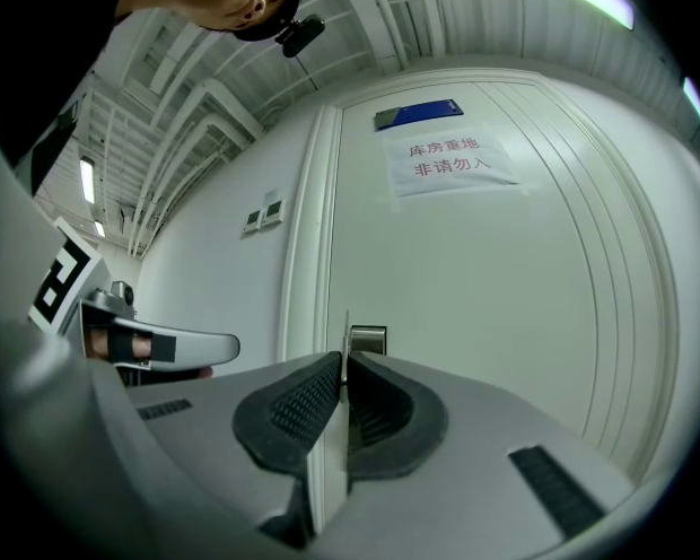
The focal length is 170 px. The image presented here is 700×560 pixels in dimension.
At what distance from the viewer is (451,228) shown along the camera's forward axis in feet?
0.987

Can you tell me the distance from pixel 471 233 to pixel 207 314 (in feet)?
2.958

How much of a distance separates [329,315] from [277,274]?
198mm

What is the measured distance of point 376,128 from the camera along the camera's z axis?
44.2 cm

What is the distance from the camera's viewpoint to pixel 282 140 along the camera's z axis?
0.665 m

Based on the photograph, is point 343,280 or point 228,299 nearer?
point 343,280

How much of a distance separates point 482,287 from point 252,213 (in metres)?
0.732

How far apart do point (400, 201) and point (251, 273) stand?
0.480 metres

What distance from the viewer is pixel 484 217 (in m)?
0.276

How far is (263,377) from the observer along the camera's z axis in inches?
2.67

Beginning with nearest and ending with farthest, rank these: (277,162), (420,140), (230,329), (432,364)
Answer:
(432,364) → (420,140) → (230,329) → (277,162)

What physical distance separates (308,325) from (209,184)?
151.7cm

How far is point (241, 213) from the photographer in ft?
2.054

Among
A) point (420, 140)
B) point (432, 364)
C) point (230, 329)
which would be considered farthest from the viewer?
point (230, 329)

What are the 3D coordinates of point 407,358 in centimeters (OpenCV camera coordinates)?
(10.1, 14.1, 28.6)

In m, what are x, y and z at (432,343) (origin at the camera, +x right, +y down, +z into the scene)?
(0.144, 0.112, 0.274)

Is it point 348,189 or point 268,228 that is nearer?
point 348,189

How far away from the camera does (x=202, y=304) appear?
23.99 inches

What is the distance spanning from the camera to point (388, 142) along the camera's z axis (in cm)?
40.7

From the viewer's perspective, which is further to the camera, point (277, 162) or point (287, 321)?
point (277, 162)

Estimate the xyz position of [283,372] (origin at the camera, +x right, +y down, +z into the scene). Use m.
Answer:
(-0.033, 0.047, 0.078)

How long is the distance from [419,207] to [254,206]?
0.606 meters

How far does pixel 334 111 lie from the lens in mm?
543
